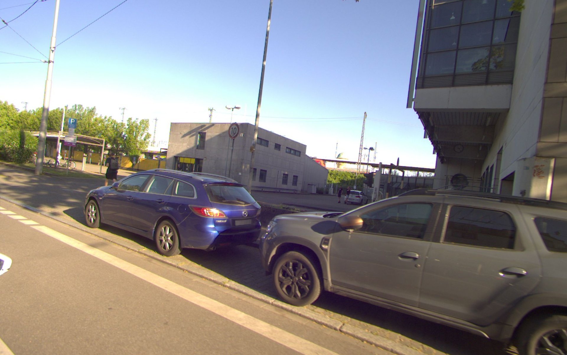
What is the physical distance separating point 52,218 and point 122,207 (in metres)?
2.90

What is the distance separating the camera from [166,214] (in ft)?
17.1

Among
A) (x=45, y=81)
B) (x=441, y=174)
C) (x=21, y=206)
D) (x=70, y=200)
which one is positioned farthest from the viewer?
(x=441, y=174)

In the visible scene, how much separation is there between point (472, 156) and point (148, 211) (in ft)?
94.0

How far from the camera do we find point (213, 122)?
33.3 m

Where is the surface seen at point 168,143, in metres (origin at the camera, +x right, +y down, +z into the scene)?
(-14.57, -5.02, 36.37)

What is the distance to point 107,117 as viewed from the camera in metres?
50.9

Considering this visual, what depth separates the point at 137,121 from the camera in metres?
44.4

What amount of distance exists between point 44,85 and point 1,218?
14.2m

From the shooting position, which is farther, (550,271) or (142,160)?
(142,160)

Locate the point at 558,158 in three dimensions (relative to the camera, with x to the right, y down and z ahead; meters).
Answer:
(6.02, -0.56, 6.42)

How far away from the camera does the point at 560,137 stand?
642 centimetres

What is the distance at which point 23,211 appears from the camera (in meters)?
7.78

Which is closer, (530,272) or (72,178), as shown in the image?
(530,272)

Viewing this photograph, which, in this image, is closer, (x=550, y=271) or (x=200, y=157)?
(x=550, y=271)

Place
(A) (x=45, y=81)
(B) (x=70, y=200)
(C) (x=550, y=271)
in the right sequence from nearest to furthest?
(C) (x=550, y=271)
(B) (x=70, y=200)
(A) (x=45, y=81)

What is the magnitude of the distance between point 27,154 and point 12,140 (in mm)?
1256

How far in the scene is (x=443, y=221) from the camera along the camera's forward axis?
316 centimetres

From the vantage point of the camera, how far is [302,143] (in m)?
41.3

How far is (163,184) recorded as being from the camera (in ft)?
19.8

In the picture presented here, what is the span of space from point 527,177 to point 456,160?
28.6 metres

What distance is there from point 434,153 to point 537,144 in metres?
23.2

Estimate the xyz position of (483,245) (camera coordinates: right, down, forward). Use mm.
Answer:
(2038, 596, 2987)
